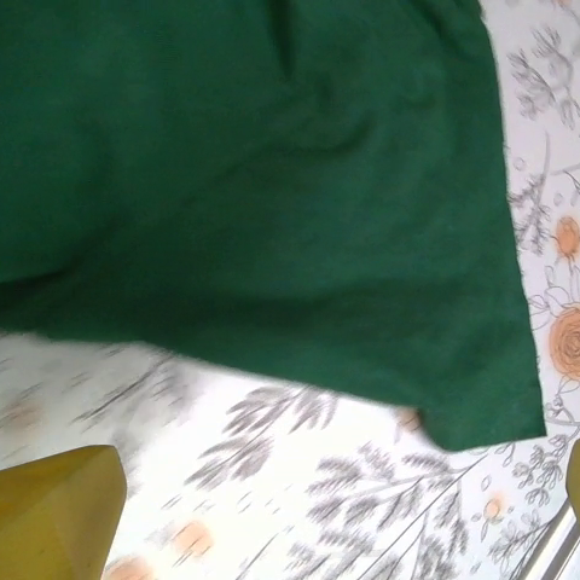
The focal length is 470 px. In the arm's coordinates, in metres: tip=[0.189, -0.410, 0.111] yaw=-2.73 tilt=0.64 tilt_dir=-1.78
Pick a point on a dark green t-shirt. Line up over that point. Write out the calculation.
Dark green t-shirt: at (257, 186)
Where the gripper would land: (245, 394)
Gap right in the image ≈ 0.003 m
Gap up in the image ≈ 0.079 m
Image right, in the arm's axes = (cos(yaw), sin(yaw)) = (cos(-2.73), sin(-2.73)) = (-0.916, -0.400)
Image up, in the arm's axes = (-sin(yaw), cos(yaw)) = (0.400, -0.916)
Move = gap right × image right + gap up × image up = 0.003 × (-0.916, -0.400) + 0.079 × (0.400, -0.916) = (0.029, -0.074) m
New position = tip + move = (0.189, -0.410) + (0.029, -0.074) = (0.218, -0.484) m
Length of the move = √(0.029² + (-0.074)²) = 0.079 m
Lined up before the move (within 0.02 m)? 0.079 ≥ 0.02, so no
